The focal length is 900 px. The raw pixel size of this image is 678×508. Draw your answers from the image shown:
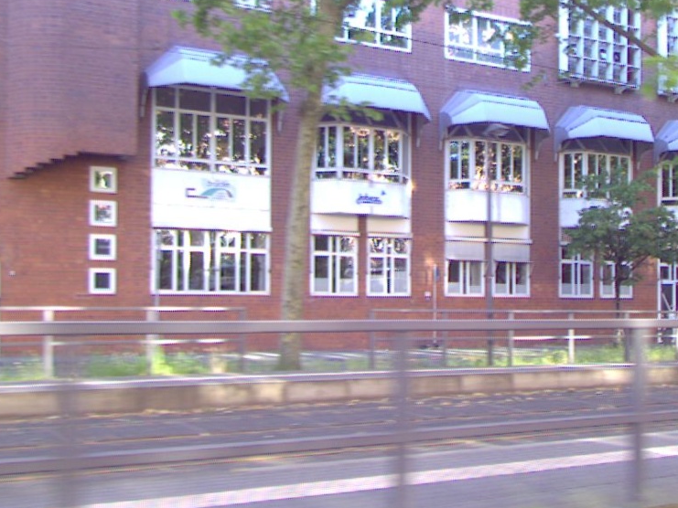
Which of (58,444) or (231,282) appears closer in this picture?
(58,444)

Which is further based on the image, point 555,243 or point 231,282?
point 555,243

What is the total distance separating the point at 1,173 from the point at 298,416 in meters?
19.2

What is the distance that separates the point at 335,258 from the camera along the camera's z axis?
3187 centimetres

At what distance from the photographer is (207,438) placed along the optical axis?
908 cm

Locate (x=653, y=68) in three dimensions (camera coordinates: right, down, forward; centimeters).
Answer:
(239, -135, 675)

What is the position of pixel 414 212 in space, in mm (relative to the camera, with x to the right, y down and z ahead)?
(2844, -1463, 33294)

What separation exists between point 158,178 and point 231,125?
6.28m

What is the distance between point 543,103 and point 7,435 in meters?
30.3

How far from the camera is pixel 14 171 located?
27.3 m

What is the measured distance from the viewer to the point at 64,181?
28.0m

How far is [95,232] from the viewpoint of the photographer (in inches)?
1149

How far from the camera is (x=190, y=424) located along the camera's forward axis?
1007 centimetres

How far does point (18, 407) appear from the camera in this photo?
11.4 metres

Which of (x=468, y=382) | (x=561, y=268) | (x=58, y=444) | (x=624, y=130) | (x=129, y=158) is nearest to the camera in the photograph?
(x=58, y=444)

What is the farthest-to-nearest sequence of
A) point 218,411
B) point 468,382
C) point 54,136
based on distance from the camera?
point 54,136
point 468,382
point 218,411

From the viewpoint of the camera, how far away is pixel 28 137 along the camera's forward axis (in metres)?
26.8

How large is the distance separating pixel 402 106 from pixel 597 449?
28.0 m

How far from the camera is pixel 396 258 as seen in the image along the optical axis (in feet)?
113

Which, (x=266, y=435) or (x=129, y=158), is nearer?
(x=266, y=435)

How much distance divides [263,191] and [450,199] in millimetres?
7375

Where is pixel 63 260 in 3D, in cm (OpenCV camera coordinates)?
(-827, 22, 2779)

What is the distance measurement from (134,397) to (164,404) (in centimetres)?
44
